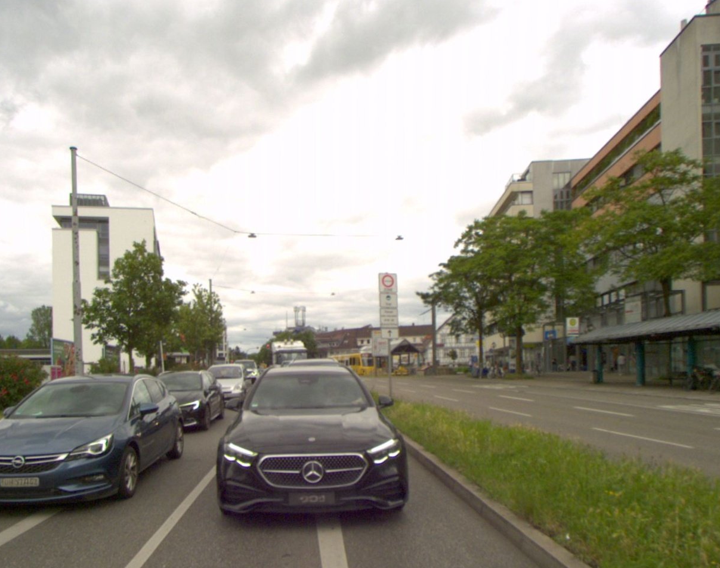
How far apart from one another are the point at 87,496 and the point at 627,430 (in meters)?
13.0

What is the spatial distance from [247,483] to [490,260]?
37876 mm

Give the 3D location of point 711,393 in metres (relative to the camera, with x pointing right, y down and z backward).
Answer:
(14.64, 4.77, -24.03)

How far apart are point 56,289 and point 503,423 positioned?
73220 millimetres

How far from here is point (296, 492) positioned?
4.62 m

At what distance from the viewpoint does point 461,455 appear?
737 cm

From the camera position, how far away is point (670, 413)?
19111 mm

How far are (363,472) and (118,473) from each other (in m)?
3.04

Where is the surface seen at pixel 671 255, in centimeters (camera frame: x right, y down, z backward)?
(1522, -114, -2925)

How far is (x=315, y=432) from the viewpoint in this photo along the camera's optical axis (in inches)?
216

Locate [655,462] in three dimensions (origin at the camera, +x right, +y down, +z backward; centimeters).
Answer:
(486, 299, -918)

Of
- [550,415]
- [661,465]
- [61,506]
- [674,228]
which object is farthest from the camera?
[674,228]

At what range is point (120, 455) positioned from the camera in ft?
18.4

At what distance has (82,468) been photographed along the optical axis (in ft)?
16.7

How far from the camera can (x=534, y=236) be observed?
1744 inches

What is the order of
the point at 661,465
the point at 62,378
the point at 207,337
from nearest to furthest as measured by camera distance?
the point at 661,465, the point at 62,378, the point at 207,337

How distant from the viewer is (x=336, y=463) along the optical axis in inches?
186

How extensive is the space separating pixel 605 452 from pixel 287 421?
694 cm

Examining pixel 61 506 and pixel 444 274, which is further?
pixel 444 274

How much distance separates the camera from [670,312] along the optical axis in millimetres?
34469

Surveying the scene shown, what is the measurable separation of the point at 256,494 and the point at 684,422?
15764mm

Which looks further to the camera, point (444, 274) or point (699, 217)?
point (444, 274)
